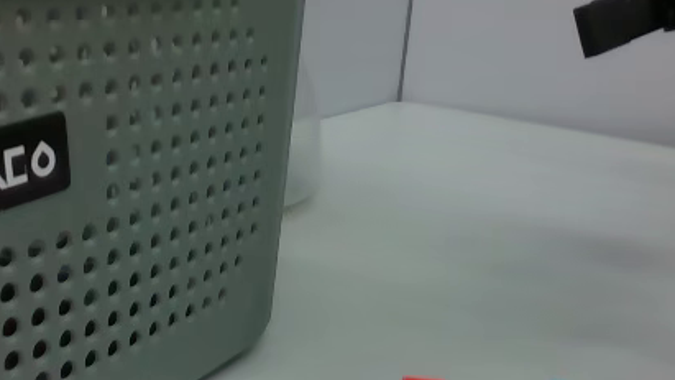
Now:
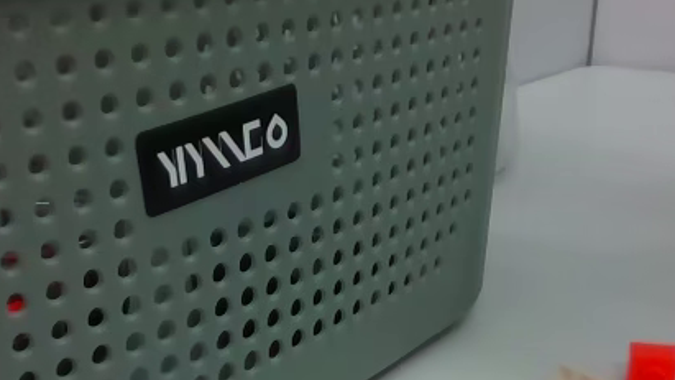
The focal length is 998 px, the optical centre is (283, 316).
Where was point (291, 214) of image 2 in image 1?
[60, 244]
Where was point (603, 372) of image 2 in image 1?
out of view
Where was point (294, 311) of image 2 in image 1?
[64, 342]
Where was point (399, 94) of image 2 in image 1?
[180, 127]
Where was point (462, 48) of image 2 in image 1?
[246, 85]
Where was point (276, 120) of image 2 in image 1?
[43, 148]
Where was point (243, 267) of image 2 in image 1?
[5, 297]
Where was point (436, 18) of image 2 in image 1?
[218, 55]
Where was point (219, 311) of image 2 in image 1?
out of view
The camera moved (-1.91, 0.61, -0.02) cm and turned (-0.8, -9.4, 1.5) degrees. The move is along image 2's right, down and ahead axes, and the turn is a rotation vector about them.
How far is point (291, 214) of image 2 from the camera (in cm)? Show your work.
Same point in image 1: (60, 244)
Lens distortion: small
Corrected for the turn = (60, 244) rotated by (0.8, 9.4, -1.5) degrees = (225, 235)
Shift in x = 225 - 291 = -66 px
Pixels from centre = 225 - 283 = -58 px
Depth = (focal length * move right - pixels from centre * move ahead) / shift = (998 * (-1.91) - (-58) * (-0.02)) / (-66) = (-1906.18 - 1.16) / (-66) = -1907.34 / (-66) = 28.9 cm
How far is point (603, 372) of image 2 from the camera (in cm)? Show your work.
Same point in image 1: out of view, so can't triangulate
Depth: about 36.9 cm
